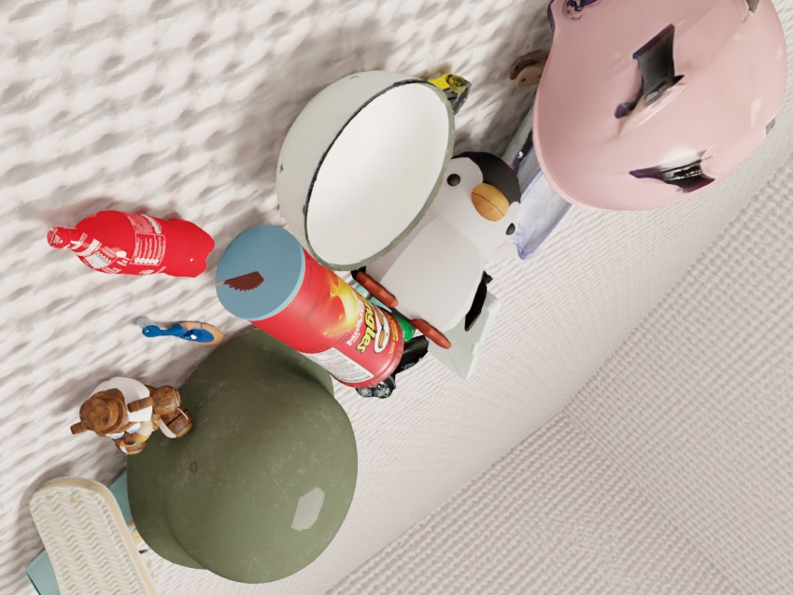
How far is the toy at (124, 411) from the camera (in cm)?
74.4
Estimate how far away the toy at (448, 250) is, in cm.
86.7
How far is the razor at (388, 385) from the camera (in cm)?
120.0
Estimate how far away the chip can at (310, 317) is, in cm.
77.4
